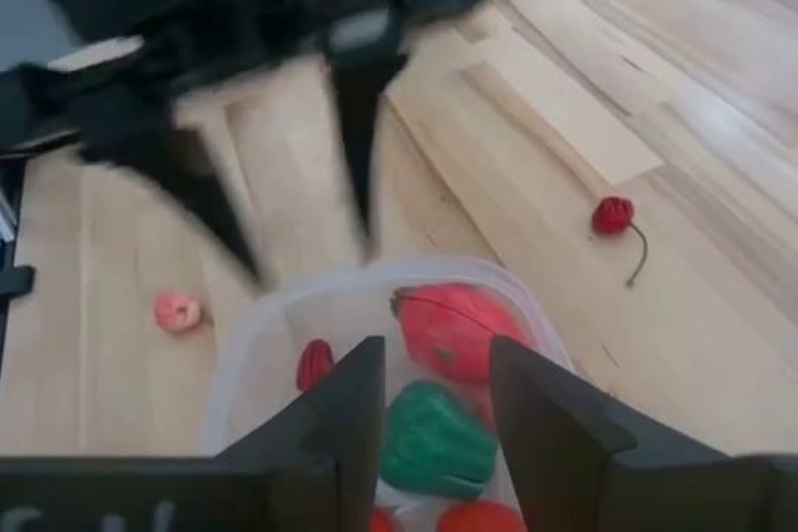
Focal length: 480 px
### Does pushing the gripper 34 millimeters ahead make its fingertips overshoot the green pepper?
No

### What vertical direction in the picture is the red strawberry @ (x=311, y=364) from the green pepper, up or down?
up

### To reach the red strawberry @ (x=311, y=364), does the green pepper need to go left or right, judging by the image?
left

